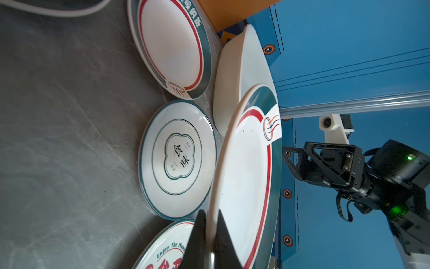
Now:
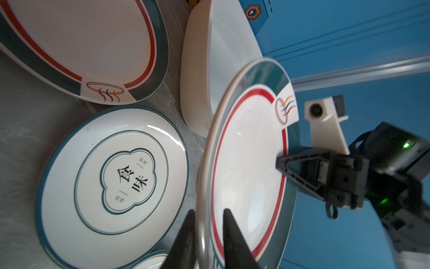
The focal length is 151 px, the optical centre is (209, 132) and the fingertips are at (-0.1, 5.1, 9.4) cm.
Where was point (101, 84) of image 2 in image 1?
[173, 84]
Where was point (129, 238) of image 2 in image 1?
[176, 201]
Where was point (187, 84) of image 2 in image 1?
[221, 94]
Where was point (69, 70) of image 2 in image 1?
[159, 71]
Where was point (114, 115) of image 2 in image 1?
[179, 105]
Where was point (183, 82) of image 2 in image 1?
[216, 93]
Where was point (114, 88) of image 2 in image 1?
[179, 88]
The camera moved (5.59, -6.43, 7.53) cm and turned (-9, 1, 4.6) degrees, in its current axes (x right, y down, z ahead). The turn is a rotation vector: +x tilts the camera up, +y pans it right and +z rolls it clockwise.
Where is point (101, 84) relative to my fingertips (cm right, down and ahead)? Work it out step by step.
Match in image 1: (173, 84)
Lens distortion: small
Corrected for the turn = (173, 84) rotated by (9, -1, -4.6) degrees = (163, 59)
Disparity in x = 163 - 101 = 62 px
Pixels from centre = 163 - 209 = -46 px
Depth = (focal length * move right - pixels from centre * move ahead) / disparity = (151 * 5.59 - (-46) * 7.53) / 62 = (844.09 - (-346.38)) / 62 = 1190.47 / 62 = 19.2 cm
Right of the camera ~ -13.7 cm
Down from the camera ~ -5.6 cm
From the fingertips = (right, down, depth) - fingertips = (-13.7, -5.6, 19.2) - (-0.1, 5.1, 9.4) = (-13.6, -10.7, 9.8) cm
Is that point where the fingertips would close? no
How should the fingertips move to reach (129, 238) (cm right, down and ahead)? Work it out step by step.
Match in image 1: (176, 201)
Lens distortion: small
Corrected for the turn = (176, 201) rotated by (9, -1, -4.6) degrees = (180, 177)
Disparity in y = 177 - 238 = -61 px
Pixels from centre = 177 - 132 = 45 px
Depth = (focal length * move down - pixels from centre * move ahead) / disparity = (151 * (-6.43) - 45 * 7.53) / (-61) = (-970.93 - 338.85) / (-61) = -1309.78 / (-61) = 21.5 cm
Right of the camera ~ -11.4 cm
Down from the camera ~ 14.2 cm
From the fingertips = (right, down, depth) - fingertips = (-11.4, 14.2, 21.5) - (-0.1, 5.1, 9.4) = (-11.3, 9.1, 12.1) cm
Is that point where the fingertips would close? no
